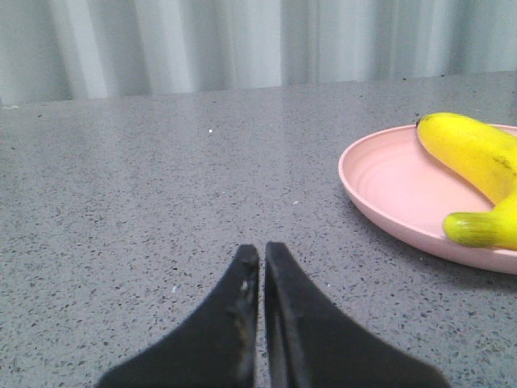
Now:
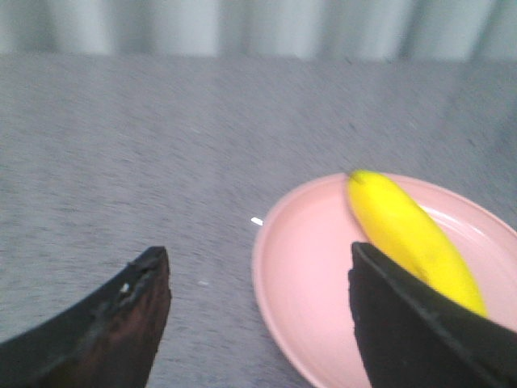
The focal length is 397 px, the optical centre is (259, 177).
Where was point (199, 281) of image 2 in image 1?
[289, 203]
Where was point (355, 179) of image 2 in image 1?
[423, 119]
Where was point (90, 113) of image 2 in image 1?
[184, 122]
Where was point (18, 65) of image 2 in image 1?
[124, 102]
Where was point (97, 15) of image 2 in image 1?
[185, 63]
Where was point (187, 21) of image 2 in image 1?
[257, 60]
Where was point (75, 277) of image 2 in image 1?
[185, 204]
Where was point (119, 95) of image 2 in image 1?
[205, 111]
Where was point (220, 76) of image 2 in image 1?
[288, 96]
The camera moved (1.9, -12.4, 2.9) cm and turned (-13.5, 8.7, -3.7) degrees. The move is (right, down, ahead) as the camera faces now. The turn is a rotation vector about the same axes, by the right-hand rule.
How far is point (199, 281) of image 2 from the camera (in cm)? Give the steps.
Match in image 1: (289, 203)
Lens distortion: small
Without the rotation = (289, 203) rotated by (13.5, -8.7, 3.7) degrees = (230, 109)
Parallax in y = 109 - 281 = -172 px
Pixels from centre = 109 - 177 = -68 px
Depth = (focal length · move down - pixels from centre · move ahead) / parallax = (397 · (-12.4) - (-68) · 2.9) / (-172) = (-4922.8 - (-197.2)) / (-172) = -4725.6 / (-172) = 27.5 cm
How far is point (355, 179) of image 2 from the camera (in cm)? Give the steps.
Match in image 1: (423, 119)
Lens distortion: small
Without the rotation = (423, 119) rotated by (13.5, -8.7, 3.7) degrees = (370, 33)
Parallax in y = 33 - 179 = -146 px
Pixels from centre = 33 - 177 = -144 px
Depth = (focal length · move down - pixels from centre · move ahead) / parallax = (397 · (-12.4) - (-144) · 2.9) / (-146) = (-4922.8 - (-417.6)) / (-146) = -4505.2 / (-146) = 30.9 cm
